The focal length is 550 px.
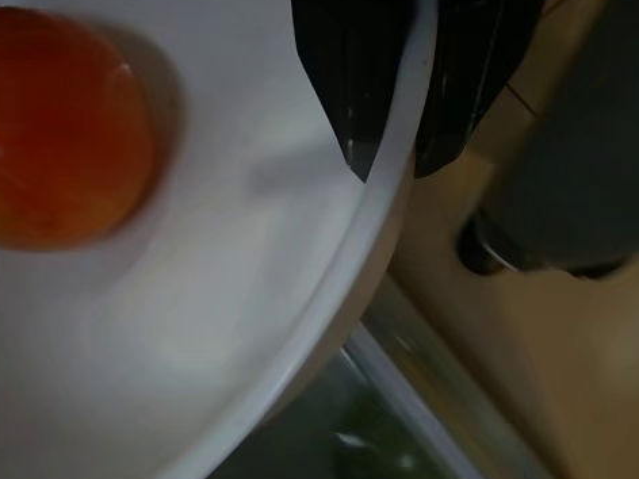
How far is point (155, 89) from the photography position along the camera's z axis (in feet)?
0.519

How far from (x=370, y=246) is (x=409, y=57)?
0.026 metres

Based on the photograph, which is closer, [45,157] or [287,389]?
[287,389]

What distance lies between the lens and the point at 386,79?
0.074 m

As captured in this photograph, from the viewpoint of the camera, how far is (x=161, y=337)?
14.1 centimetres

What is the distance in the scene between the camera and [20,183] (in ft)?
0.401

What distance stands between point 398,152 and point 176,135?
0.097 m

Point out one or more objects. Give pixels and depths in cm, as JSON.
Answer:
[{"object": "orange-red tomato", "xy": [26, 129], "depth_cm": 12.0}, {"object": "white bowl", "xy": [161, 352], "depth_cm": 13.9}]

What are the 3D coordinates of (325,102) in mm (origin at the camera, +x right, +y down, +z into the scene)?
(1, -20, 79)

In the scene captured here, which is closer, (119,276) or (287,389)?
(287,389)

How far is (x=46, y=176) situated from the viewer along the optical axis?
12.4 centimetres

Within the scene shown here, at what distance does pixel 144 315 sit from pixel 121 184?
34mm

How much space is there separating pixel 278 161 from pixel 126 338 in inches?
2.38

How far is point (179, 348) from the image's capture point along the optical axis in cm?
13.7

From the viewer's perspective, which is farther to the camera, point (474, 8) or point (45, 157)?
point (45, 157)

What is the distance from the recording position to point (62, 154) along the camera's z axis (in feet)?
0.410

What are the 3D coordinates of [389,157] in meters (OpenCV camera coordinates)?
(0.009, -0.011, 0.072)

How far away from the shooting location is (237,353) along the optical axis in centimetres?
12.6
